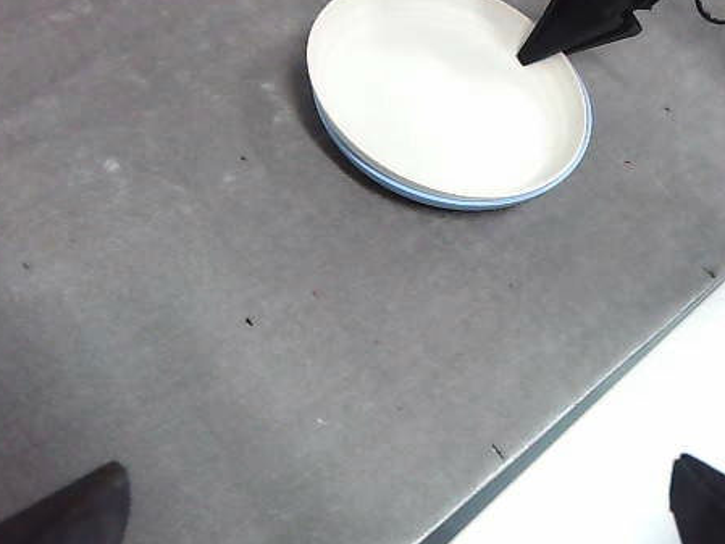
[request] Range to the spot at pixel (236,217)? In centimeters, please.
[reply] 46 cm
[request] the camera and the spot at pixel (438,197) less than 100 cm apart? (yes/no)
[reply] yes
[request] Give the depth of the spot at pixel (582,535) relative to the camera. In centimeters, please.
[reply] 38 cm
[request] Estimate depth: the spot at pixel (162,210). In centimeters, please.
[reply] 45 cm
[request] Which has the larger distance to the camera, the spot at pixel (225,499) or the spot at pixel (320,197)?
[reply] the spot at pixel (320,197)
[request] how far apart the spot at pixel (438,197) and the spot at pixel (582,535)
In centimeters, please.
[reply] 22 cm
